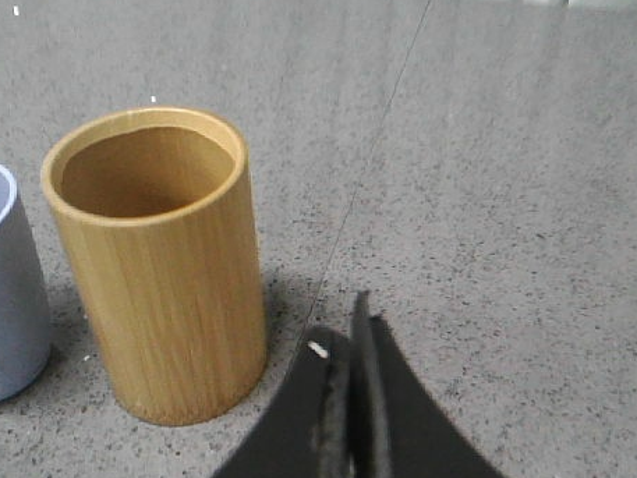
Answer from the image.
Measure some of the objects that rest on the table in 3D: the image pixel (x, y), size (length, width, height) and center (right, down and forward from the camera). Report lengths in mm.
yellow cup: [152, 211]; [78, 76, 129]; [-68, 16, 323] mm

